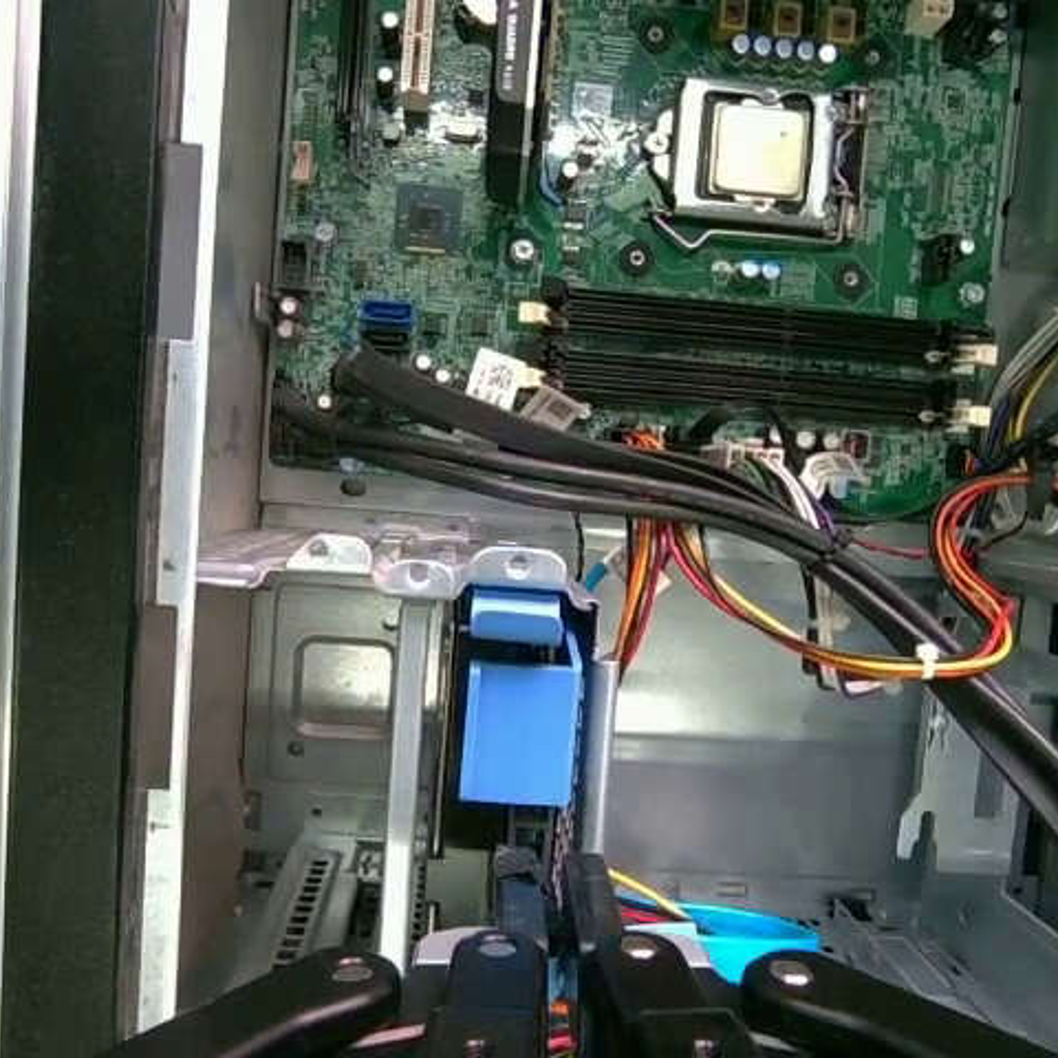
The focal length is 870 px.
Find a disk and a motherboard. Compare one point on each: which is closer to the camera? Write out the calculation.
Disk: at (519, 715), depth: about 16.1 cm
Motherboard: at (675, 199), depth: about 29.1 cm
Comparison: 16.1 < 29.1
Closer to the camera: disk
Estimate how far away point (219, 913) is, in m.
0.262
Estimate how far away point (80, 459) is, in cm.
13.8
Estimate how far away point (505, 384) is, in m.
0.227
